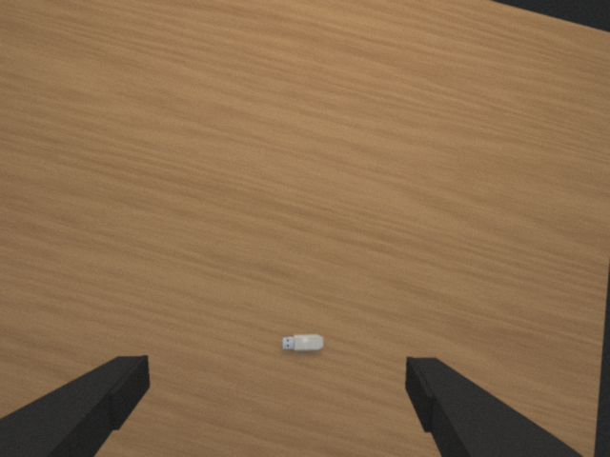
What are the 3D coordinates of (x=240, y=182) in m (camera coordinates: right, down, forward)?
(-0.075, -0.054, 0.420)

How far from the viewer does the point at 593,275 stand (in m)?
0.416

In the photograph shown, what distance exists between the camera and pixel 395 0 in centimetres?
48.6

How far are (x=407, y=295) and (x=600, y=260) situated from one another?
0.234 m

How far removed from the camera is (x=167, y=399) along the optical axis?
366mm

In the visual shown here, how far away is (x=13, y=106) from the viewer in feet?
1.401

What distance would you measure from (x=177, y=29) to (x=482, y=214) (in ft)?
1.447

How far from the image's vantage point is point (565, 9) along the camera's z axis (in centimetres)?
127.7

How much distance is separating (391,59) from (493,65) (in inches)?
5.29

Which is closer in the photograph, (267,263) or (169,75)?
(267,263)

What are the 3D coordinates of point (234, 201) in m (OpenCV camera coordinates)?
(-0.080, -0.031, 0.415)

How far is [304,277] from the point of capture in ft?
1.311

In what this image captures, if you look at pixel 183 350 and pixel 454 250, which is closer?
pixel 183 350

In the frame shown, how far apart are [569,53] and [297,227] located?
0.433m

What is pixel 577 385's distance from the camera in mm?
388

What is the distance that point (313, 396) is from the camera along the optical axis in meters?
0.373

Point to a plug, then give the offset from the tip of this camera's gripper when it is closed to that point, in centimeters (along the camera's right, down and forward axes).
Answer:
[303, 342], offset (0.8, 7.1, 25.6)
